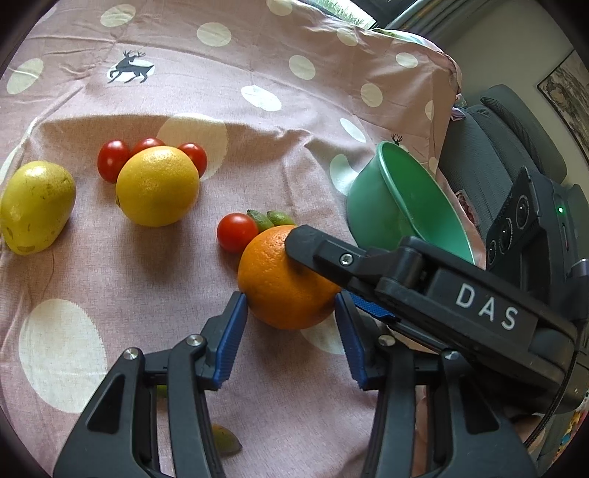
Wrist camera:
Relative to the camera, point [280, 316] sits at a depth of 111mm.
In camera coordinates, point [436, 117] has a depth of 481mm.
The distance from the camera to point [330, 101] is 388mm.
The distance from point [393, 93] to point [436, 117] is 160mm.
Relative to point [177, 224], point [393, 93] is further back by 305mm.
